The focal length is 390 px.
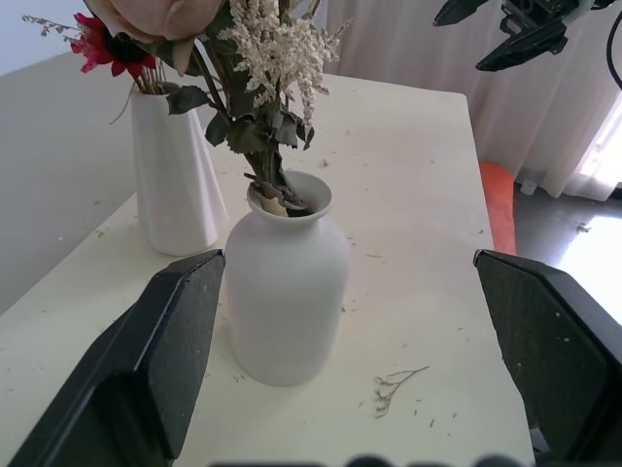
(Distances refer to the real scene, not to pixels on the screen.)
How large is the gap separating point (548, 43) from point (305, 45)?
0.283 m

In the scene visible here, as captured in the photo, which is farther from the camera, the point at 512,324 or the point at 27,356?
the point at 27,356

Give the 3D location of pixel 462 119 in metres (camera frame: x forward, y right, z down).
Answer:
(0.666, 0.262, -0.207)

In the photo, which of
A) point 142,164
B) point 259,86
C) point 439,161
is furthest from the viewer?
point 439,161

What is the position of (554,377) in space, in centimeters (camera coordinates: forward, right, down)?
(7.0, 4.5, 2.6)

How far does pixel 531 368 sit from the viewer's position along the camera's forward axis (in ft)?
0.254

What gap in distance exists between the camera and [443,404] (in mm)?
269

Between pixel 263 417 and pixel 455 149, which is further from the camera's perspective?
pixel 455 149

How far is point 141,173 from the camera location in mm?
316

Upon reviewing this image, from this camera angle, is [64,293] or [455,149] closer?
[64,293]

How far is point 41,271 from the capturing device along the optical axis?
335 millimetres

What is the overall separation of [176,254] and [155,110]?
133 millimetres

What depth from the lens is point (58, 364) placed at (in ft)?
0.886

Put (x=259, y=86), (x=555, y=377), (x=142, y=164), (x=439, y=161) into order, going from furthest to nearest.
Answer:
(x=439, y=161) → (x=142, y=164) → (x=259, y=86) → (x=555, y=377)

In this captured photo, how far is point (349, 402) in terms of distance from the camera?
10.48 inches

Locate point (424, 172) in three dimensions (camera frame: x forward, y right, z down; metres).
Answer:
(0.512, 0.150, -0.086)

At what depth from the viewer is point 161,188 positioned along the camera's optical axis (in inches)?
12.53

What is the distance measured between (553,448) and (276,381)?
0.218m

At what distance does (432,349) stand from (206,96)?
245 mm

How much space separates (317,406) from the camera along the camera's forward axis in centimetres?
26.3

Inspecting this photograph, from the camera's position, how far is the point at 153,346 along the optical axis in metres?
0.062

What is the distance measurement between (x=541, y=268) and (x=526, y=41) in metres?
0.334

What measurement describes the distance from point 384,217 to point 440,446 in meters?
0.242
